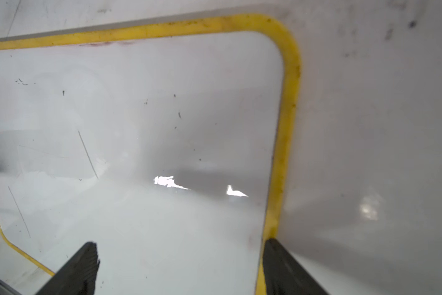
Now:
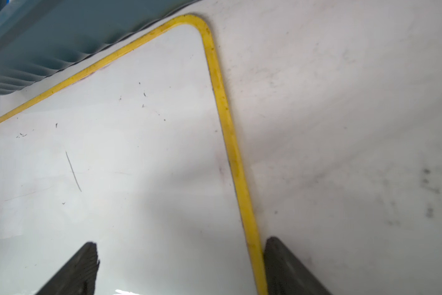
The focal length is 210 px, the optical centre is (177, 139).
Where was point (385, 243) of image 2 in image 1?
[347, 82]
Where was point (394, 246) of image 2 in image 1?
[355, 84]
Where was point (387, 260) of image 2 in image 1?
[345, 98]
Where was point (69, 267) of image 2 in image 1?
on the gripper
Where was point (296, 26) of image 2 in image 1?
out of view
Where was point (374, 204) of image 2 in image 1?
[345, 43]
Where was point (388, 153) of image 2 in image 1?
out of view
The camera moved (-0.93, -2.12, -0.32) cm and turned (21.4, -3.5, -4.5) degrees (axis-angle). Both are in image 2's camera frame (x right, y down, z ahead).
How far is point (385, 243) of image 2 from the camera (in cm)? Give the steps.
In image 1: (347, 82)
Lens distortion: small, but non-square pixels can throw off triangulation
Depth by eye: about 7.7 cm
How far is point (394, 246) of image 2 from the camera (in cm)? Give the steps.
In image 1: (355, 84)
Lens distortion: small, but non-square pixels can throw off triangulation
Depth by eye: about 7.6 cm
